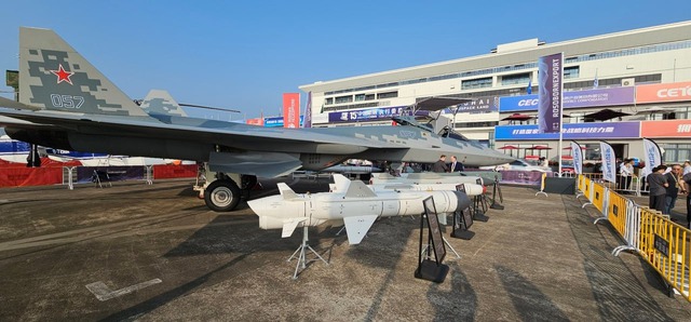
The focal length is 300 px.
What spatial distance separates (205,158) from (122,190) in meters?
7.91

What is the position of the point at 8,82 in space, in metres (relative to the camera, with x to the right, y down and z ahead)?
(-27.54, -6.39, 24.61)

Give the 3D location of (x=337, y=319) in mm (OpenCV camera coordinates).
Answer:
(-96, 1866, 3557)

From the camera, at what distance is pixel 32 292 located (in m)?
4.16

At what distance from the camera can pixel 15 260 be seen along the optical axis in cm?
538

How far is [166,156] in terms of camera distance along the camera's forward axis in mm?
9891

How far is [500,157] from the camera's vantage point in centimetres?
1233

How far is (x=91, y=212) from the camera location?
9.46m

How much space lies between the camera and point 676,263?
416cm

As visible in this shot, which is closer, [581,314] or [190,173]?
[581,314]

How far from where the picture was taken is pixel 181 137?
9242 mm

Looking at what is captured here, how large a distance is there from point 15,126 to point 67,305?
836cm

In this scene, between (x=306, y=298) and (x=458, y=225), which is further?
(x=458, y=225)

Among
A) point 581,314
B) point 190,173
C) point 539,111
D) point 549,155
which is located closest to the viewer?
point 581,314

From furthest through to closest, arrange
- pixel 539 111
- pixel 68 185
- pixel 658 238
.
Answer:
pixel 539 111
pixel 68 185
pixel 658 238

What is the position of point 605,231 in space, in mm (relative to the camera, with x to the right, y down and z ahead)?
(6692, 1823, 7770)

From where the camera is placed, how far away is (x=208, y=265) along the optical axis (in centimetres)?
516

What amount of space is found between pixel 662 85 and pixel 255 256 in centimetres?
4118

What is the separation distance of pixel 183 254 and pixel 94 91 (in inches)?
269

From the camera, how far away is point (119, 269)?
4969 millimetres

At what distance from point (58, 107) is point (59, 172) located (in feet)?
40.3

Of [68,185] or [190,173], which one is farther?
[190,173]

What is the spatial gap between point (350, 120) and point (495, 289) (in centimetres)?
5857
